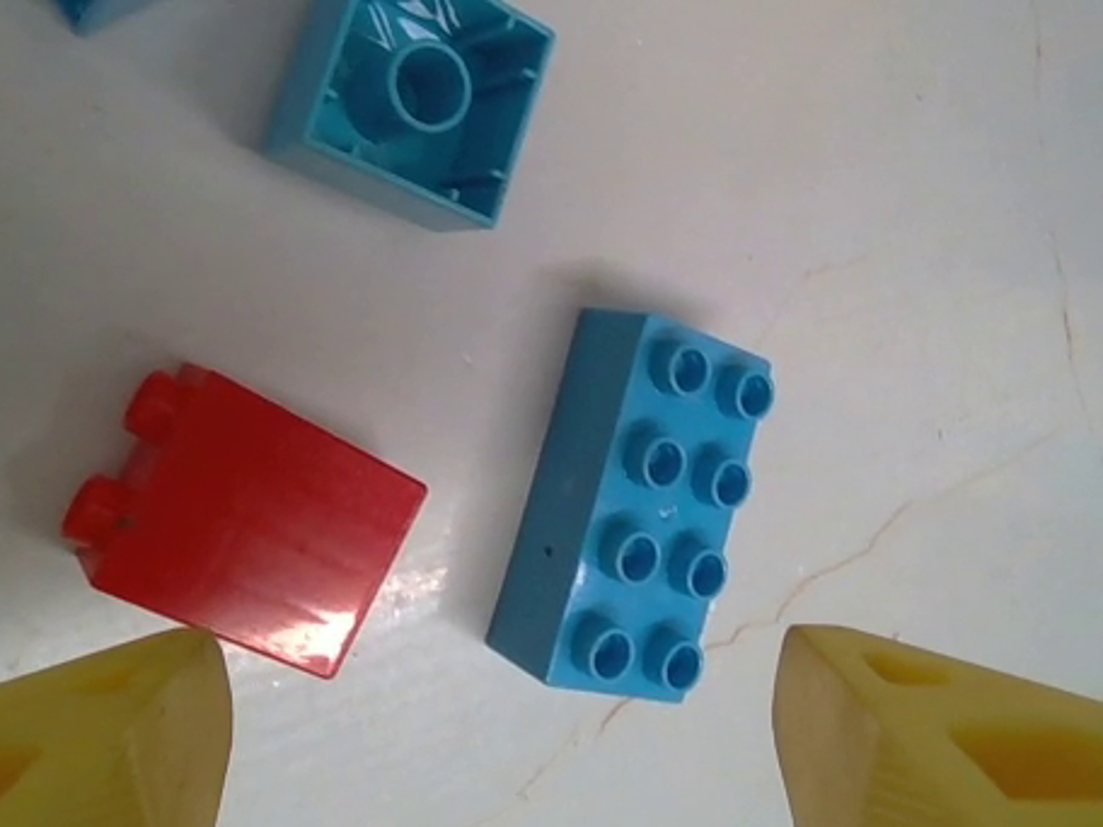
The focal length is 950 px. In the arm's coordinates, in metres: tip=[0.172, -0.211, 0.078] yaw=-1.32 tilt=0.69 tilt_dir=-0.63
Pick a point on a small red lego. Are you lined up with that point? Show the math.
Small red lego: pixel (250, 518)
Going straight down, the gripper lands at: (315, 562)
Offset right in the image ≈ -0.009 m
Offset up in the image ≈ 0.008 m
Image right, in the arm's axes = (cos(yaw), sin(yaw)) = (cos(-1.32), sin(-1.32)) = (0.248, -0.969)
Image up, in the arm's axes = (-sin(yaw), cos(yaw)) = (0.969, 0.248)
Move = offset right · image right + offset up · image up = -0.009 · (0.248, -0.969) + 0.008 · (0.969, 0.248) = (0.006, 0.011) m
Goal = tip + move = (0.172, -0.211) + (0.006, 0.011) = (0.178, -0.200) m
Length of the move = √(0.006² + 0.011²) = 0.013 m
Lined up (within 0.02 m)? 0.013 < 0.02, so yes
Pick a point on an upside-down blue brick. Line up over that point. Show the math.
Upside-down blue brick: pixel (409, 85)
Going straight down, the gripper lands at: (315, 562)
Offset right in the image ≈ 0.015 m
Offset up in the image ≈ 0.068 m
Image right, in the arm's axes = (cos(yaw), sin(yaw)) = (cos(-1.32), sin(-1.32)) = (0.248, -0.969)
Image up, in the arm's axes = (-sin(yaw), cos(yaw)) = (0.969, 0.248)
Move = offset right · image right + offset up · image up = 0.015 · (0.248, -0.969) + 0.068 · (0.969, 0.248) = (0.070, 0.002) m
Goal = tip + move = (0.172, -0.211) + (0.070, 0.002) = (0.242, -0.209) m
Length of the move = √(0.070² + 0.002²) = 0.070 m
Lined up before the move (within 0.02 m)? 0.070 ≥ 0.02, so no
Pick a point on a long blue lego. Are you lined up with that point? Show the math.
Long blue lego: pixel (637, 501)
Going straight down, the gripper lands at: (315, 562)
Offset right in the image ≈ 0.055 m
Offset up in the image ≈ 0.002 m
Image right, in the arm's axes = (cos(yaw), sin(yaw)) = (cos(-1.32), sin(-1.32)) = (0.248, -0.969)
Image up, in the arm's axes = (-sin(yaw), cos(yaw)) = (0.969, 0.248)
Move = offset right · image right + offset up · image up = 0.055 · (0.248, -0.969) + 0.002 · (0.969, 0.248) = (0.016, -0.053) m
Goal = tip + move = (0.172, -0.211) + (0.016, -0.053) = (0.188, -0.264) m
Length of the move = √(0.016² + (-0.053)²) = 0.055 m
Lined up (within 0.02 m)? 0.055 ≥ 0.02, so no
